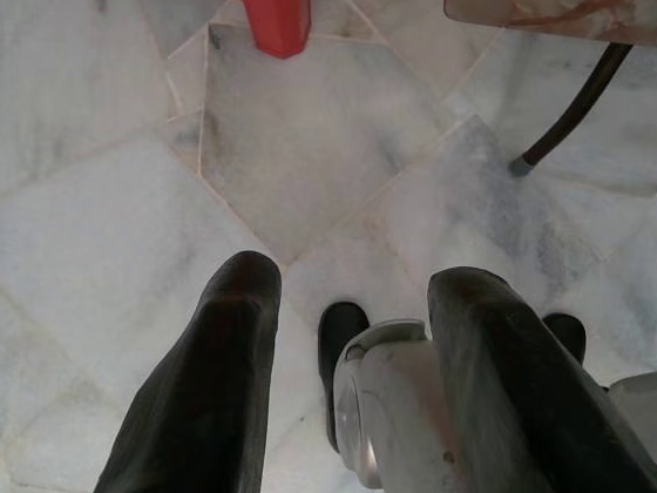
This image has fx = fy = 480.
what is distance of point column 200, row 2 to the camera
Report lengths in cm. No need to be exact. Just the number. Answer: 64
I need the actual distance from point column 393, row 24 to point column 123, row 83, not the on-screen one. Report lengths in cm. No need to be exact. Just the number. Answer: 37
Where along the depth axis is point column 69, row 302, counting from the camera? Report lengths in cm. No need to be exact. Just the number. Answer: 62
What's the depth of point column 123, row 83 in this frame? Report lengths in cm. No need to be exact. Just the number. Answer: 64
